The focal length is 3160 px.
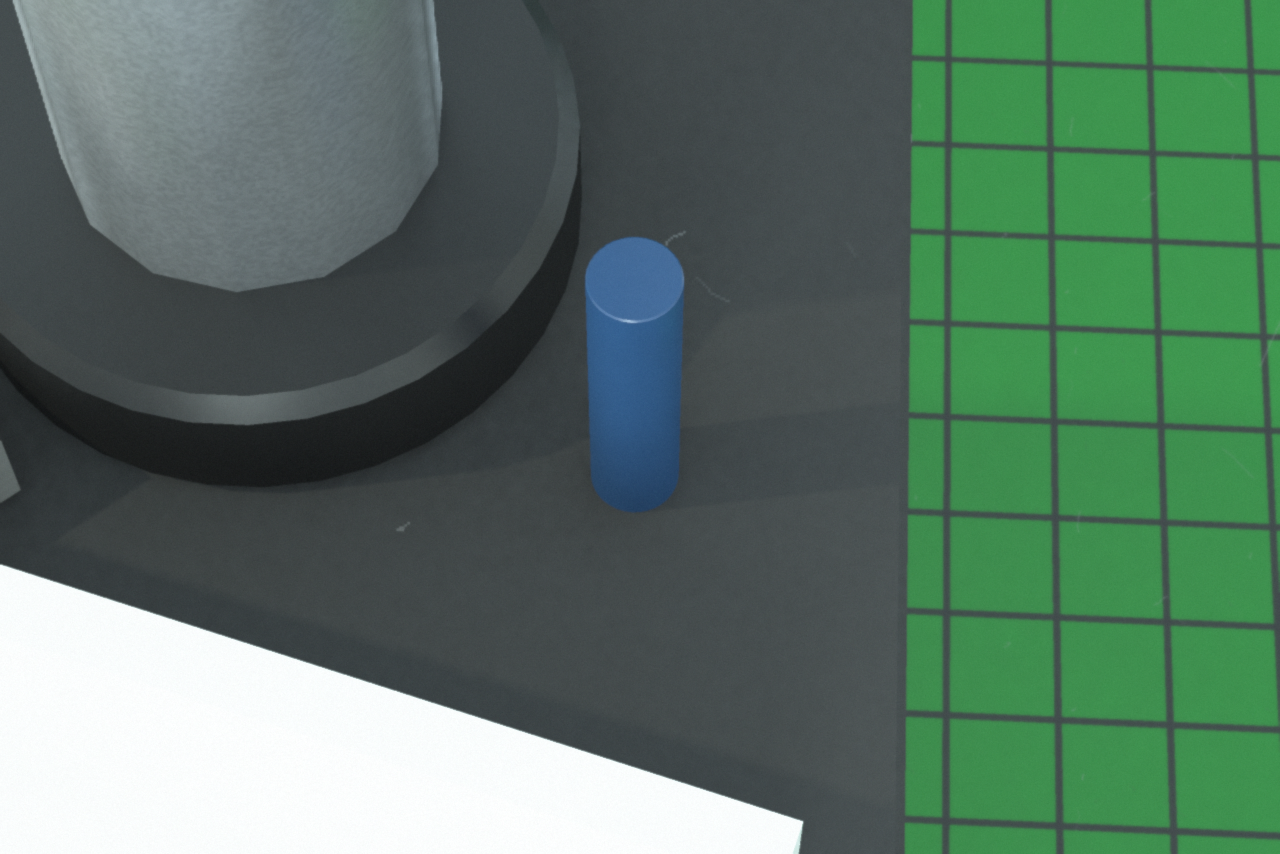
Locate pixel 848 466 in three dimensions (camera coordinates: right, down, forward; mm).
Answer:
(41, 8, 624)

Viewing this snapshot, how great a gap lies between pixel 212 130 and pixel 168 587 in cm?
10.4

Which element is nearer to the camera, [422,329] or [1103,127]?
[422,329]

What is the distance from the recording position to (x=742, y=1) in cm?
67.4

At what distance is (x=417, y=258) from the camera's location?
605 mm

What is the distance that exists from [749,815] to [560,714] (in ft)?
0.310

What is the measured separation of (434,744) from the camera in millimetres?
517

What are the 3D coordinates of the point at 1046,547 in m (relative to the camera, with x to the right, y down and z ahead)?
(0.170, 0.050, 1.321)

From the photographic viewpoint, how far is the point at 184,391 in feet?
1.942

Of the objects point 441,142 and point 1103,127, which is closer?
point 441,142

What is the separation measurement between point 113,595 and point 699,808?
0.152 m

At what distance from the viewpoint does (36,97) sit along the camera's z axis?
62.1 centimetres

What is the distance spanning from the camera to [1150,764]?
127.8cm

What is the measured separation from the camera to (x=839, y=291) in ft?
2.106

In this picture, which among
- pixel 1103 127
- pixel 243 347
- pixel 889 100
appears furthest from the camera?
pixel 1103 127

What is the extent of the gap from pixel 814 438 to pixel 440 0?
0.378 ft

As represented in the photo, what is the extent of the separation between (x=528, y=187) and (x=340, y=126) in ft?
0.189

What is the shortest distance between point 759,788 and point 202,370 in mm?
131

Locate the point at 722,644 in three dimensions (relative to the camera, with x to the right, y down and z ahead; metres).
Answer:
(0.016, 0.042, 0.607)

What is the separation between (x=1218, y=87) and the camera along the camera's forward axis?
56.09 inches

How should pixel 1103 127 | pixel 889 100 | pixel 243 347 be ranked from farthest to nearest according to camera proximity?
pixel 1103 127 → pixel 889 100 → pixel 243 347

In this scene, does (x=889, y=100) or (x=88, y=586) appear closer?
(x=88, y=586)

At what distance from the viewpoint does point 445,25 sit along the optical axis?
62.9 centimetres
